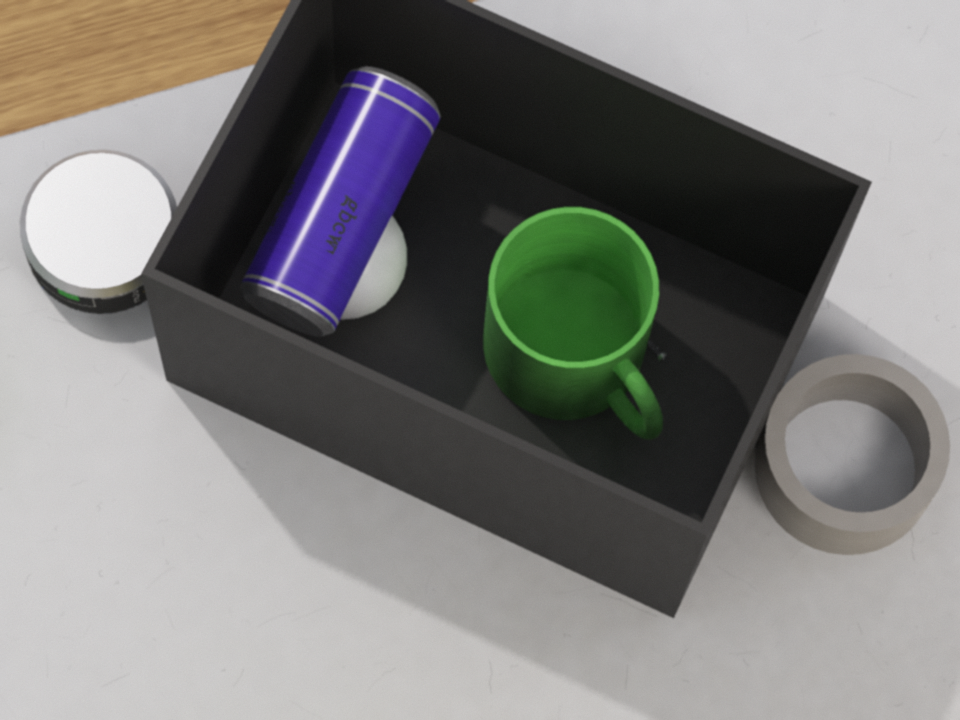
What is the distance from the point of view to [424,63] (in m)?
1.555

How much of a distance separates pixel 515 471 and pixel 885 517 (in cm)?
21.2

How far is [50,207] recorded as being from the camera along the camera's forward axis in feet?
5.166

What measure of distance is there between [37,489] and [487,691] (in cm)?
26.2

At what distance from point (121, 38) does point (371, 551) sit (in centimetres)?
117.2

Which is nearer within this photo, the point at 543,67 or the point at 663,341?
the point at 543,67

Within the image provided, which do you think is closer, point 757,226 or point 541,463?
point 541,463

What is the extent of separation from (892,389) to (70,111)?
122.7cm

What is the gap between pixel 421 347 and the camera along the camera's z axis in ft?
5.216

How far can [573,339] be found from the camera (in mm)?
1585

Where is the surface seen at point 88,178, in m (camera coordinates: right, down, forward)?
(-0.210, -0.097, 1.580)

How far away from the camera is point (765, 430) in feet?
5.042

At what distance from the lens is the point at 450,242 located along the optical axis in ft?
5.279

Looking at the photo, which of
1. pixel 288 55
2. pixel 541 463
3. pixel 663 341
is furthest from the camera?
pixel 663 341

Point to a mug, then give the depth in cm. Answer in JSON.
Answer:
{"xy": [573, 314], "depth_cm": 158.9}

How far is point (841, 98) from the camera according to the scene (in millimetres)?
1646

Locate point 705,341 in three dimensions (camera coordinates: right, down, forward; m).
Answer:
(0.122, -0.010, 1.595)

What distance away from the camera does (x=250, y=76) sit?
1.455m
